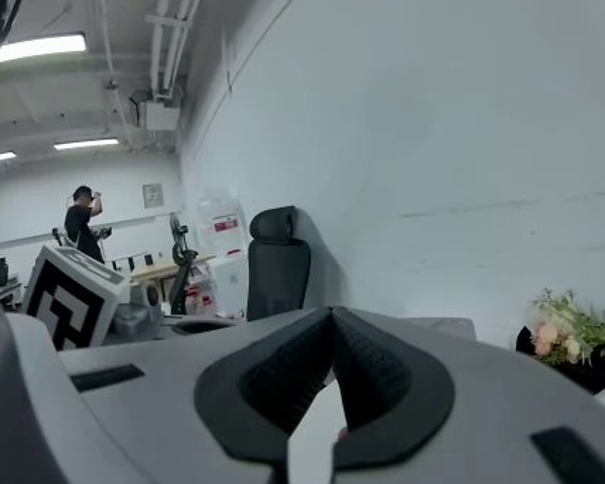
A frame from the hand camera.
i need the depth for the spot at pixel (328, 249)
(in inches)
34.7
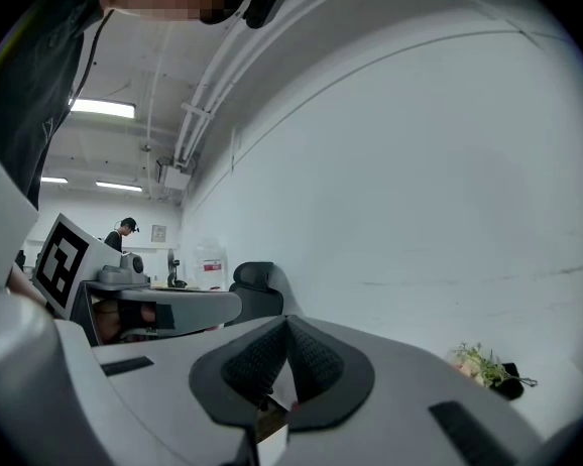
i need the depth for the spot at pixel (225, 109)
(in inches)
84.9
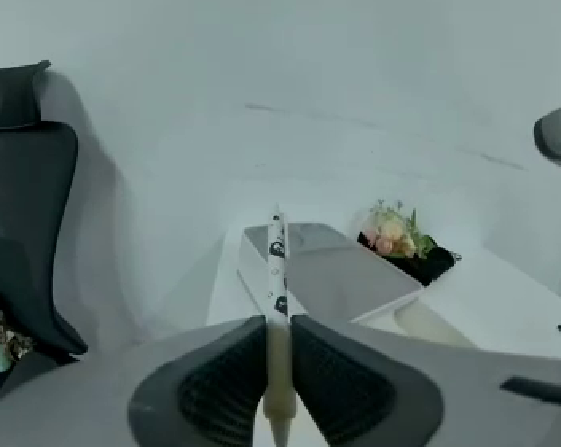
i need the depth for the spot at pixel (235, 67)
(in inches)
18.5
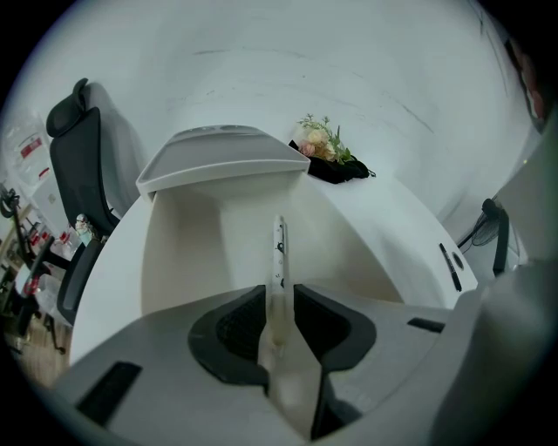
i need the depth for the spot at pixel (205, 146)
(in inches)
5.9
